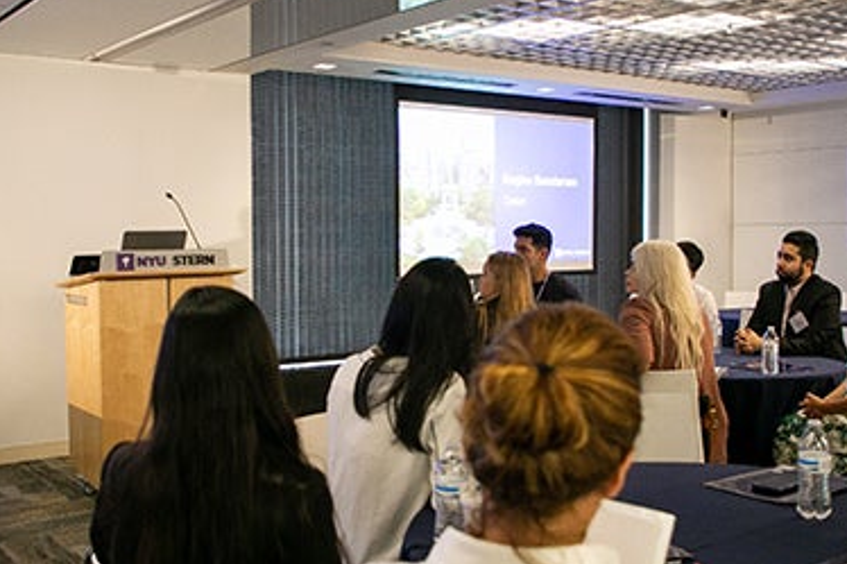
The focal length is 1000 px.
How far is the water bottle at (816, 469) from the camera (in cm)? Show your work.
Edge pixels: (814, 418), (813, 520)
True size: about 23.9 cm
Size in the image = sqrt((814 - 813)^2 + (520 - 418)^2) = 102 px
Distance from the camera = focal length * true size / size in the image = 1000 * 23.9 / 102 = 234.3 cm
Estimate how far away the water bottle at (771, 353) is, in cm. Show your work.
Edge pixels: (770, 327), (770, 374)
True size: about 23.4 cm
Size in the image = 374 - 327 = 47 px
Distance from the camera = focal length * true size / size in the image = 1000 * 23.4 / 47 = 497.9 cm
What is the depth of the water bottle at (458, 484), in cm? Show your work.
Edge pixels: (450, 444), (458, 530)
True size: about 19.7 cm
Size in the image = sqrt((458 - 450)^2 + (530 - 444)^2) = 86 px
Distance from the camera = focal length * true size / size in the image = 1000 * 19.7 / 86 = 229.1 cm
